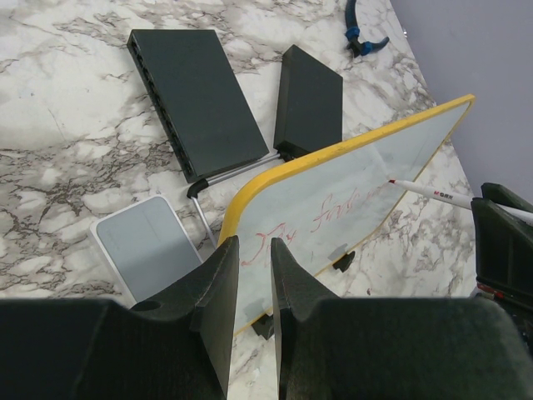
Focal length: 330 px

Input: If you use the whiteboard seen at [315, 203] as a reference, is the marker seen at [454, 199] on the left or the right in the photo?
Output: Right
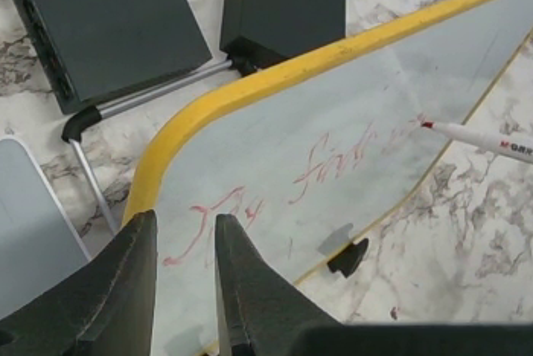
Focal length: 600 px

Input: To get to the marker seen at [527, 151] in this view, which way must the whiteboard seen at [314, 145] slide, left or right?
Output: Right
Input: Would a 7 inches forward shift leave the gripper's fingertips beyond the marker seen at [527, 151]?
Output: Yes
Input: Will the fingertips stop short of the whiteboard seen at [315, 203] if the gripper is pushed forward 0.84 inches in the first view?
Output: Yes
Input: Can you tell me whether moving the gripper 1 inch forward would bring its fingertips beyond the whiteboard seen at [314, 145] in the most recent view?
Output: No
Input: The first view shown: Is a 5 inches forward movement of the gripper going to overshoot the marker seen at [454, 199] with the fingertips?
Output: Yes
